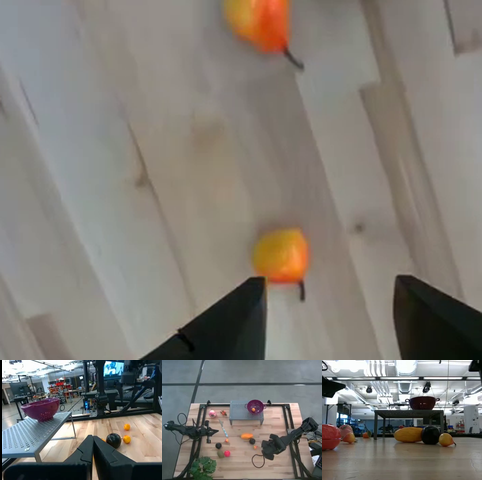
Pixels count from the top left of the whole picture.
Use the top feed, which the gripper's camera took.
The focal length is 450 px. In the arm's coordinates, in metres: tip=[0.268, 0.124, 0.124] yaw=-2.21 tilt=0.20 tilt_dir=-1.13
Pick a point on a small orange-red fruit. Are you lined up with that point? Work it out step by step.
Small orange-red fruit: pixel (281, 255)
Where the gripper would land: (295, 213)
Gap right in the picture: about -0.009 m
Gap up in the picture: about -0.017 m
Picture right, in the arm's axes = (cos(yaw), sin(yaw)) = (cos(-2.21), sin(-2.21)) = (-0.597, -0.803)
Picture up, in the arm's axes = (-sin(yaw), cos(yaw)) = (0.803, -0.597)
Move = gap right * picture right + gap up * picture up = -0.009 * (-0.597, -0.803) + (-0.017) * (0.803, -0.597) = (-0.008, 0.017) m
New position = tip + move = (0.268, 0.124) + (-0.008, 0.017) = (0.260, 0.141) m
Distance to move = sqrt((-0.008)^2 + 0.017^2) = 0.019 m
Lined up (within 0.02 m)? 0.019 < 0.02, so yes
